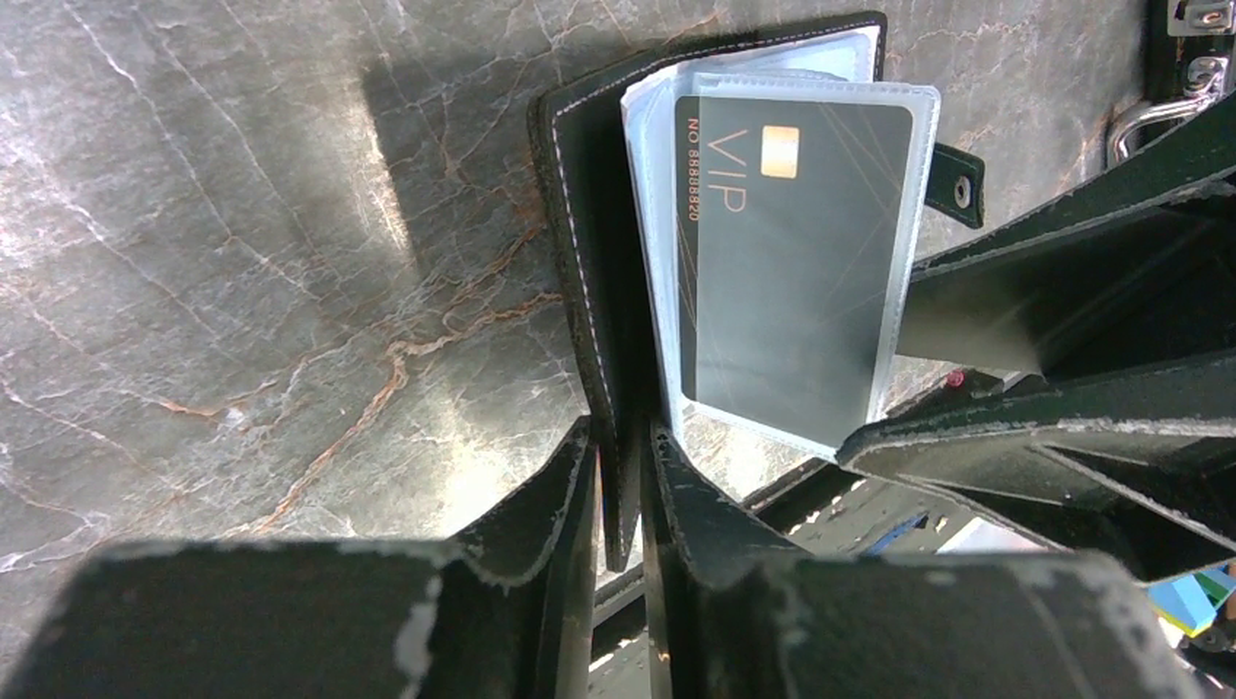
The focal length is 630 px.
1. To start with the rightmost of the two items in the image, which should the arm pick up, the black stitched wallet or the thin credit card at pixel 792,166?
Options: the black stitched wallet | the thin credit card
the thin credit card
2. A crop window is centered on the black stitched wallet. To re-center it on the thin credit card at pixel 792,166, which way should it slide, left or right?
Options: right | left
right
